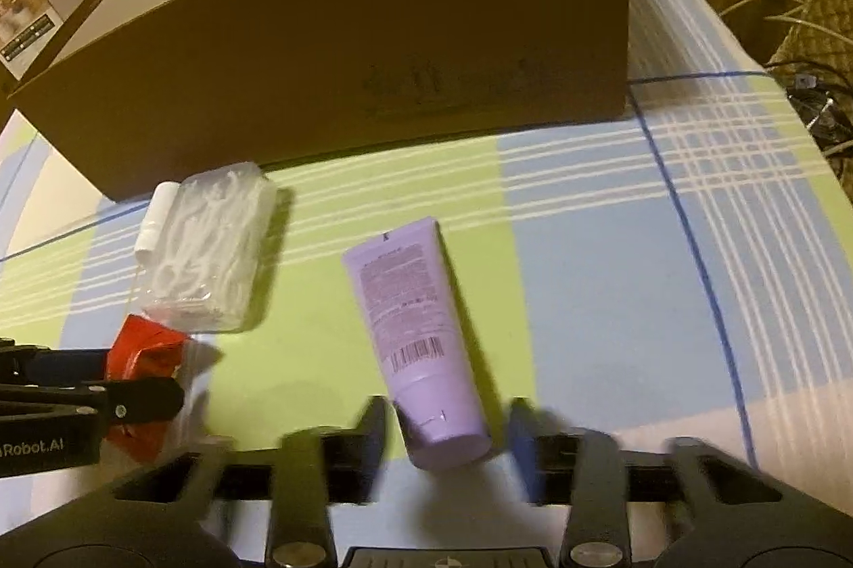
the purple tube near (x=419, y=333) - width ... 29 millimetres.
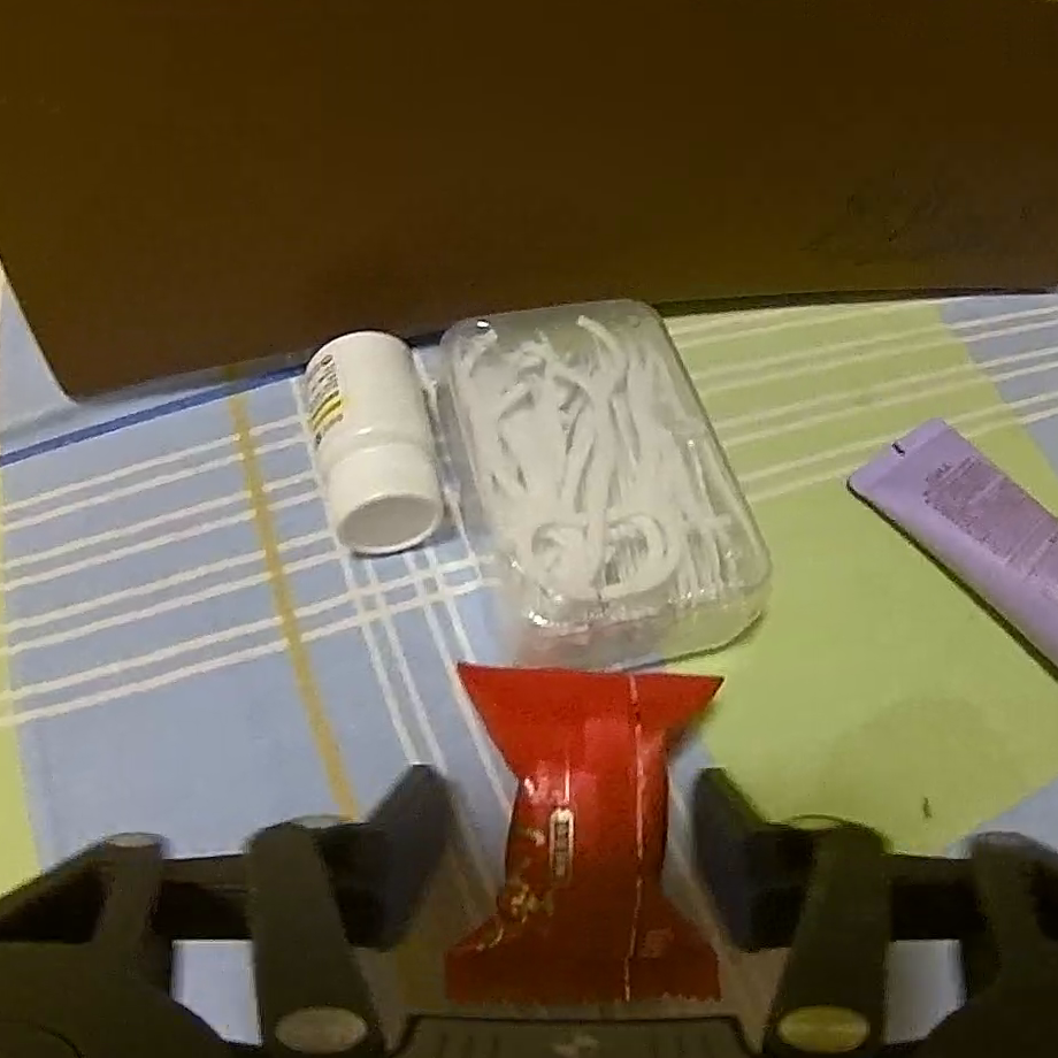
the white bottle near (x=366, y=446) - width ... 28 millimetres.
